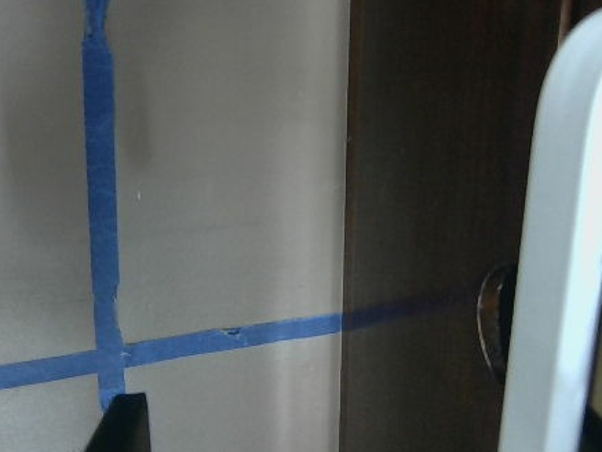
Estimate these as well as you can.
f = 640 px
1. what correction lines the end effector up with the metal handle @ <575, 257>? horizontal and vertical
right: 4.2 cm; up: 4.6 cm
